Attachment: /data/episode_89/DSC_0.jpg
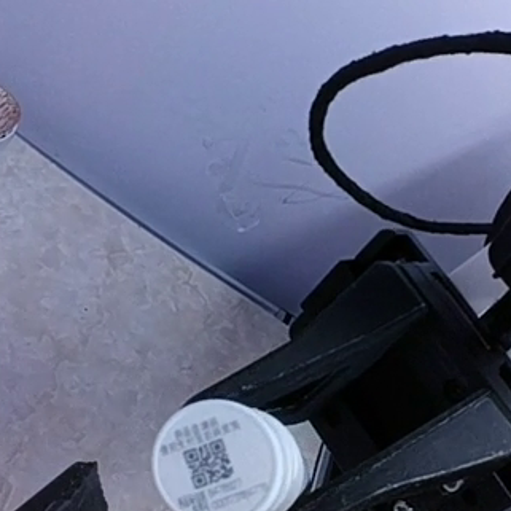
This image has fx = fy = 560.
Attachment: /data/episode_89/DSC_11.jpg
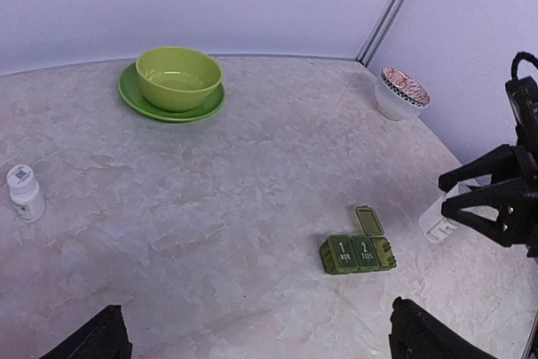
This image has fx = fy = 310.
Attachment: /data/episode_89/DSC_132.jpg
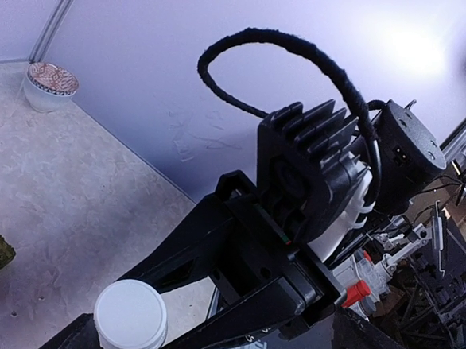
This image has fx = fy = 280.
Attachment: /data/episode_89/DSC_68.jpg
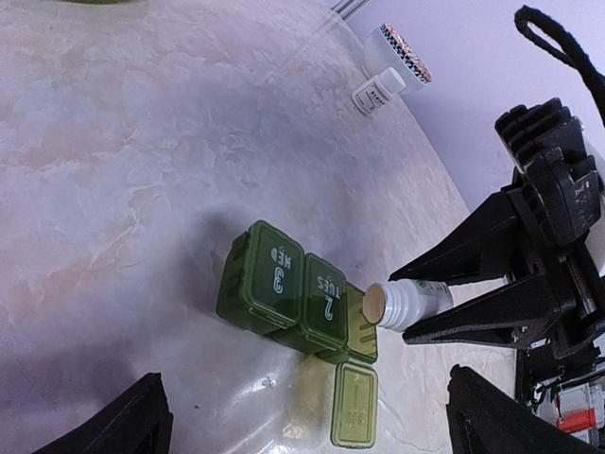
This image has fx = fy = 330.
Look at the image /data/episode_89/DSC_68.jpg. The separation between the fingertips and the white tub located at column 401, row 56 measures 444 mm.
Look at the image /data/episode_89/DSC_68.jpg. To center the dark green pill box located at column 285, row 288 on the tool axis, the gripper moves 8 mm to the left and 7 mm up.
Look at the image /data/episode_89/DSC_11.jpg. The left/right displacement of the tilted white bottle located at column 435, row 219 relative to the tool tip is 161 mm to the right.
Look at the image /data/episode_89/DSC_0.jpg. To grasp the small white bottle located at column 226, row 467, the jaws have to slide left.
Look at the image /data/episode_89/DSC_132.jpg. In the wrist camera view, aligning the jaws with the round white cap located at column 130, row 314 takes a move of 32 mm to the left and 3 mm up.
